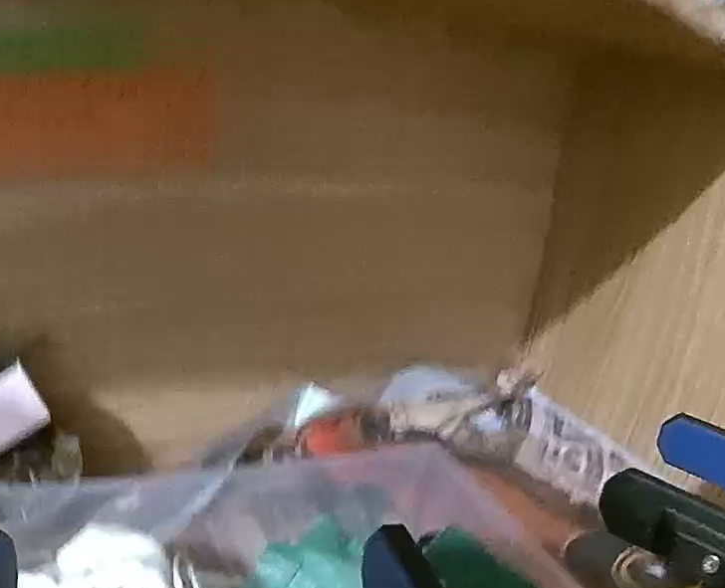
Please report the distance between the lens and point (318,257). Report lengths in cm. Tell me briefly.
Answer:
Approximately 43.3 centimeters.
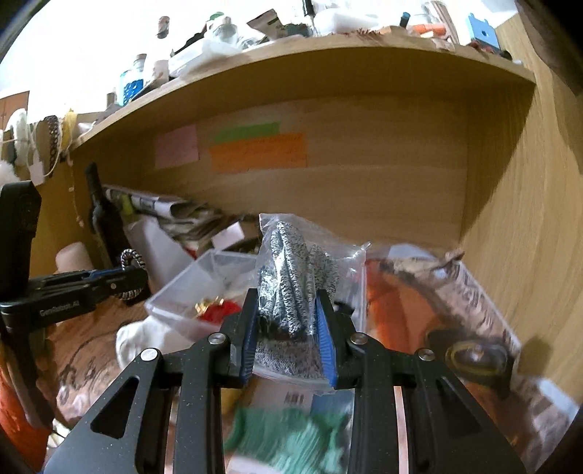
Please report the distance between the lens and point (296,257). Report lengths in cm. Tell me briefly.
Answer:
Approximately 12.2 centimeters.
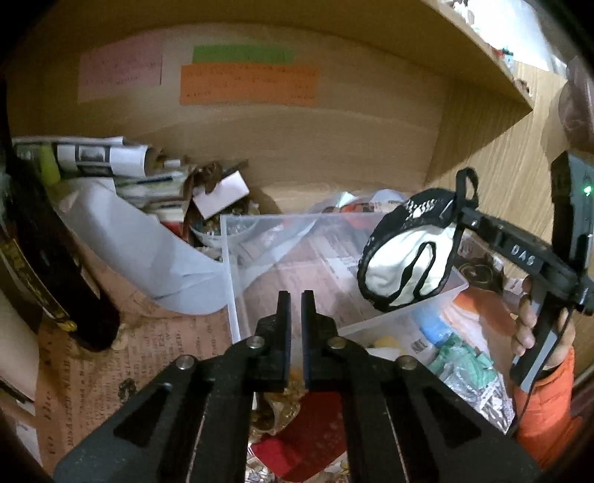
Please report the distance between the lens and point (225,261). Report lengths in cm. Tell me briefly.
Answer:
Approximately 18.7 centimeters.
